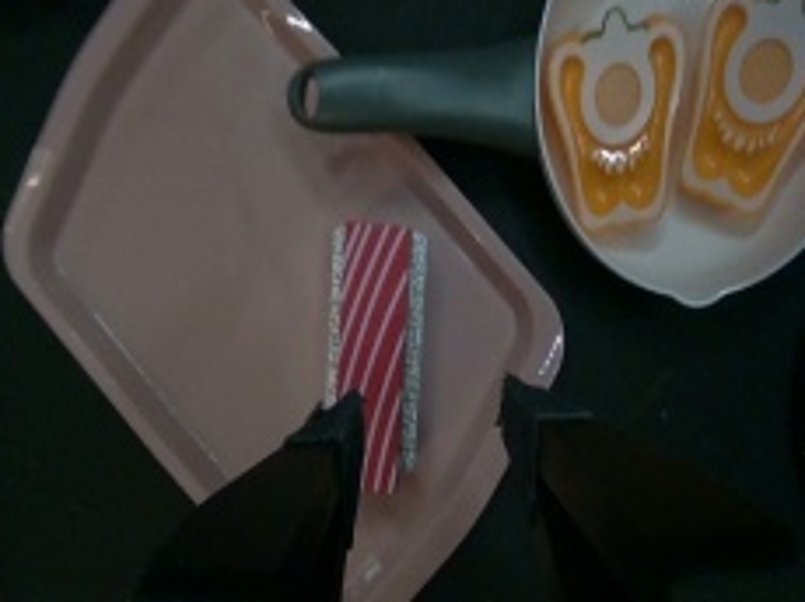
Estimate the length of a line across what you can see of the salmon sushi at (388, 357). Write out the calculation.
Physical size ≈ 3.6 cm
Edge pixels: (331, 355), (422, 359)
Apparent size = √((422 - 331)² + (359 - 355)²) = 91 px
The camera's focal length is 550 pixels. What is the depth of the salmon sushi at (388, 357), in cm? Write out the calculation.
Distance = focal length · physical size / apparent size = 550 · 3.6 / 91 = 21.8 cm
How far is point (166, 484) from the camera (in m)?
0.258
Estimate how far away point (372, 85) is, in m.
0.194
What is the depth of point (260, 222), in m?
0.242
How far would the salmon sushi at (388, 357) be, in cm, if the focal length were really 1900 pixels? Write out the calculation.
Distance = focal length · physical size / apparent size = 1900 · 3.6 / 91 = 75.2 cm
